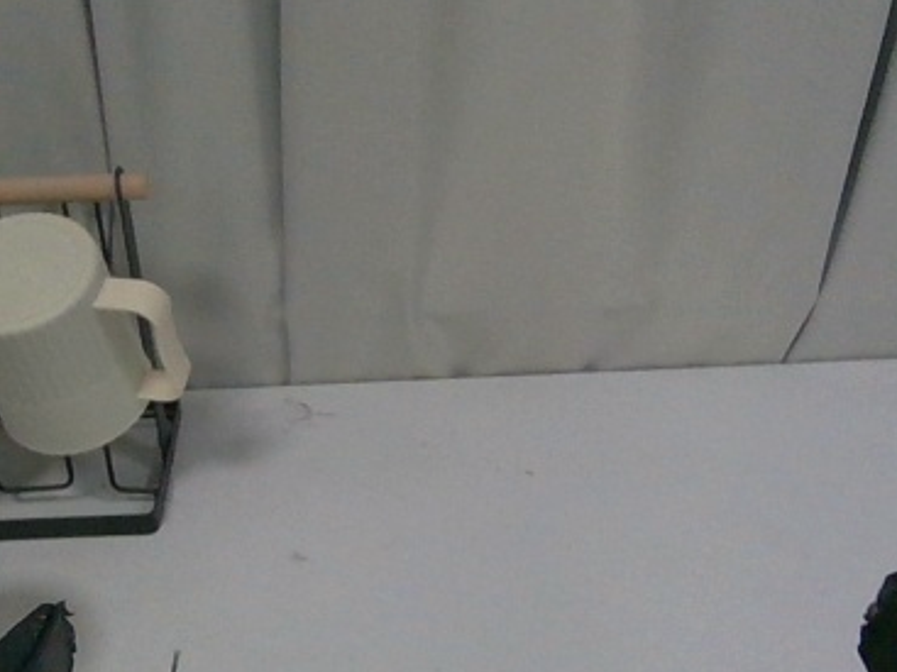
**Question:** Hey, is the cup seen at (37, 316) within 79 centimeters of your fingertips right now?
**Answer:** Yes

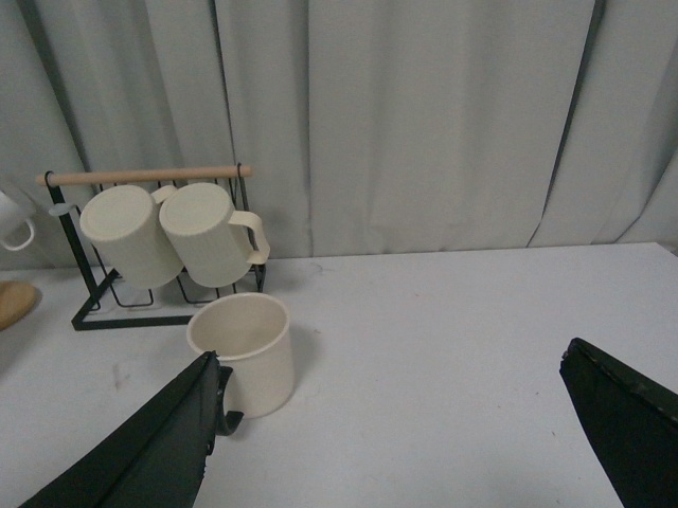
**Question:** Hey, is the small white mug seen at (201, 221) within 20 centimeters of your fingertips right now?
**Answer:** No

